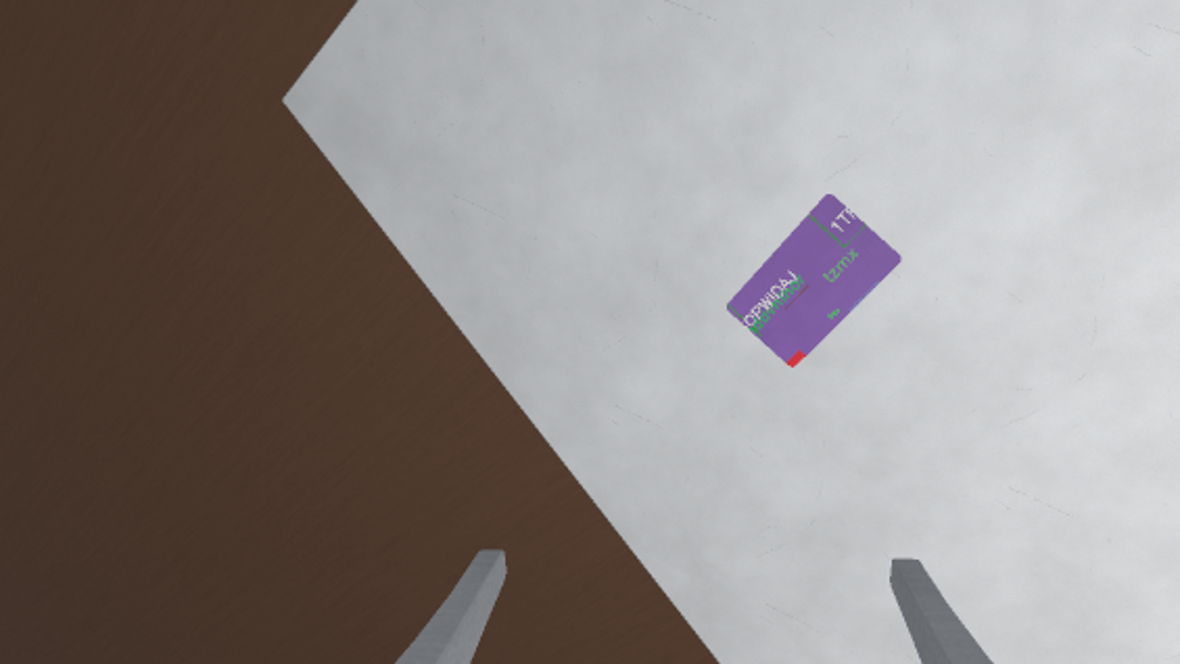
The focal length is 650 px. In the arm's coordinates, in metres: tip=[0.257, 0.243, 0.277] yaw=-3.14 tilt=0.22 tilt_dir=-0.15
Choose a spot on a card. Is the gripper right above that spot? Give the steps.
Card: at (813, 280)
Going straight down, the gripper lands at: (803, 296)
Offset right in the picture ≈ 0.004 m
Offset up in the picture ≈ 0.009 m
Picture right, in the arm's axes = (cos(yaw), sin(yaw)) = (cos(-3.14), sin(-3.14)) = (-1.000, -0.002)
Picture up, in the arm's axes = (-sin(yaw), cos(yaw)) = (0.002, -1.000)
Move = offset right × picture right + offset up × picture up = 0.004 × (-1.000, -0.002) + 0.009 × (0.002, -1.000) = (-0.004, -0.009) m
Goal = tip + move = (0.257, 0.243) + (-0.004, -0.009) = (0.253, 0.234) m
Length of the move = √((-0.004)² + (-0.009)²) = 0.010 m
Lined up (within 0.02 m)? 0.010 < 0.02, so yes
